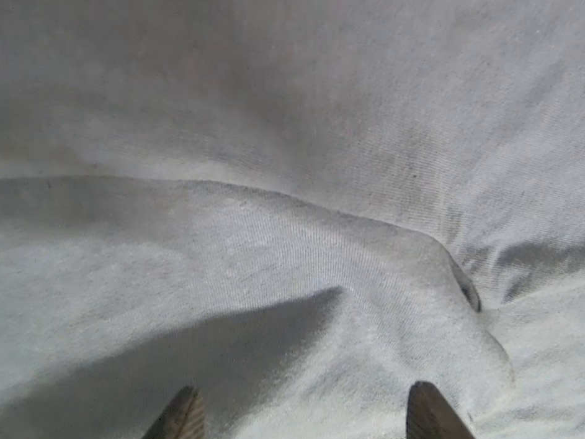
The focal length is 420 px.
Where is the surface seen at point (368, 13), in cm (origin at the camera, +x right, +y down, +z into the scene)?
(2.0, -5.1, 10.4)

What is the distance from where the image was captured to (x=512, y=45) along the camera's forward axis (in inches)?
4.63

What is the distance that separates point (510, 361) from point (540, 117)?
0.340ft

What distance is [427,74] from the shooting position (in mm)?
116

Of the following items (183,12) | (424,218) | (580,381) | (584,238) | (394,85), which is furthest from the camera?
(580,381)

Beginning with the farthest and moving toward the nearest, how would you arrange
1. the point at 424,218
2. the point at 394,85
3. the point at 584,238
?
the point at 584,238 > the point at 424,218 > the point at 394,85

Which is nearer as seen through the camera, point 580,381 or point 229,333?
point 229,333

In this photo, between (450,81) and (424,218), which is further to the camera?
(424,218)

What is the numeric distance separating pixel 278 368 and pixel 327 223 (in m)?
0.055

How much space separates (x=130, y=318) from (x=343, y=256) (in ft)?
0.222

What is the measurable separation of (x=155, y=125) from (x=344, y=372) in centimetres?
10.9

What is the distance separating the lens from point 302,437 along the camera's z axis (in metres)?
0.172

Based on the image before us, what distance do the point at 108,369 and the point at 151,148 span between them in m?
0.069

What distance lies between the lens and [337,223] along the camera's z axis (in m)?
0.132

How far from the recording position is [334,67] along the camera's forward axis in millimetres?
109

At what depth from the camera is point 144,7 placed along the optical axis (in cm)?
9.2

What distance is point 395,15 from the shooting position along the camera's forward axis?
0.106 meters

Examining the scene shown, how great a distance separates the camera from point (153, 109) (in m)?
0.103

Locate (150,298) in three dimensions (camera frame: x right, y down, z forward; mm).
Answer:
(-42, 21, 128)

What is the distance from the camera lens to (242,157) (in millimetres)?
114

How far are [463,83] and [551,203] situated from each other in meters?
0.063

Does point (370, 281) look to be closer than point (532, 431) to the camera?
Yes

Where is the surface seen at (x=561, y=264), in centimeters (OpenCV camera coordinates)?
(10.8, 1.6, 16.6)
